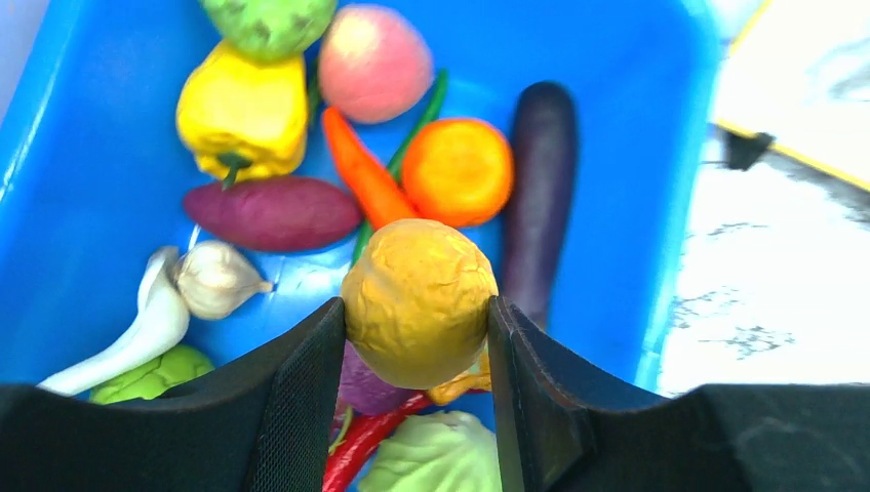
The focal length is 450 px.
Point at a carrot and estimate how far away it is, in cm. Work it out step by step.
Pixel: (385, 205)
Edges: (345, 181), (377, 159)
Apparent span = √((377 - 345)² + (181 - 159)²) = 39 px
Actual span ≈ 2.5 cm
Depth = focal length · actual span / apparent span = 450 · 2.5 / 39 = 28.8 cm
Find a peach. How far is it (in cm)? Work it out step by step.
Pixel: (376, 74)
Edges: (326, 34), (421, 97)
Apparent span = √((421 - 326)² + (97 - 34)²) = 114 px
Actual span ≈ 6.8 cm
Depth = focal length · actual span / apparent span = 450 · 6.8 / 114 = 26.8 cm
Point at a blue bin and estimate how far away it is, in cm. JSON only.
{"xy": [101, 173], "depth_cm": 21.9}
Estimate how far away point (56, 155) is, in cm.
19.4
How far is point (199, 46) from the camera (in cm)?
26.6
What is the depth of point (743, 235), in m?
0.36
